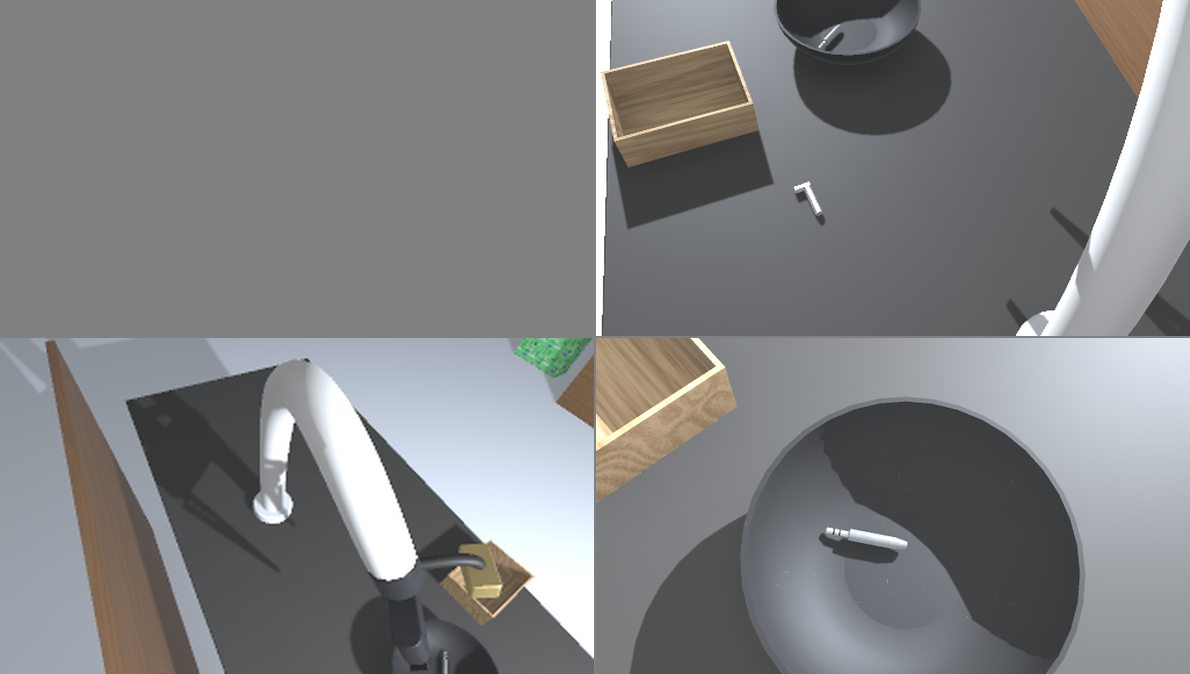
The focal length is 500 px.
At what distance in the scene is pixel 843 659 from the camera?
0.27 m

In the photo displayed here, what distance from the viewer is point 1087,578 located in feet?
1.05

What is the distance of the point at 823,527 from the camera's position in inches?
11.69

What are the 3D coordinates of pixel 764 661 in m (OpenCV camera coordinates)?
(-0.072, 0.087, 0.276)

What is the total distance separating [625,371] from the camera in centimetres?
31.6

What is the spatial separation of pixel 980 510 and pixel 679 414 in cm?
18.7

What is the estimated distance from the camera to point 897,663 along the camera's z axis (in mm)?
277

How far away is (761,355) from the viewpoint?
33.7 centimetres

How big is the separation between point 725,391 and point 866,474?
0.324 ft

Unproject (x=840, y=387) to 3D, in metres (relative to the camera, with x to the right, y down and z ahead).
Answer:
(-0.035, -0.081, 0.338)

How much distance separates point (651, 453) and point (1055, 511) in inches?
9.36

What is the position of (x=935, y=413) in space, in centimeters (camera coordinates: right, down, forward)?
(2.5, -5.4, 29.3)

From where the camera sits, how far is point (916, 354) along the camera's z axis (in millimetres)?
354

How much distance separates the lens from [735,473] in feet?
1.01

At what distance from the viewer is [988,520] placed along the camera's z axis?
31.0cm
